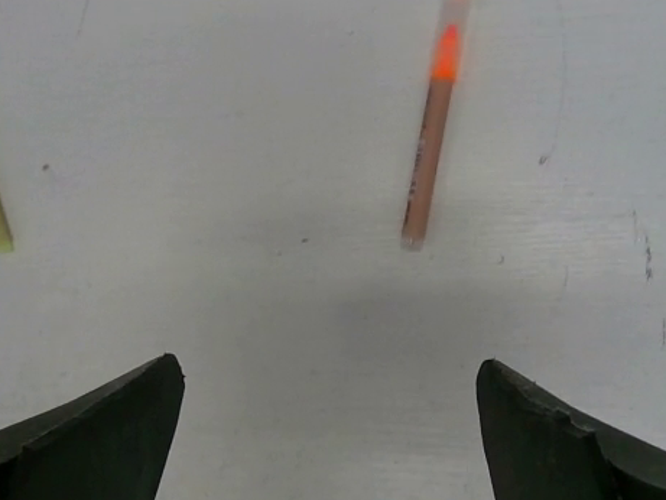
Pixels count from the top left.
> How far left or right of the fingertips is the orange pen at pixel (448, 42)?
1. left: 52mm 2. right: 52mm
2
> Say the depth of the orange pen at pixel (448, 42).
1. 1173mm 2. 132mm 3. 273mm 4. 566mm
3
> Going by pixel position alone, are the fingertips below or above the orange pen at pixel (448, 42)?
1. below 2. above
1
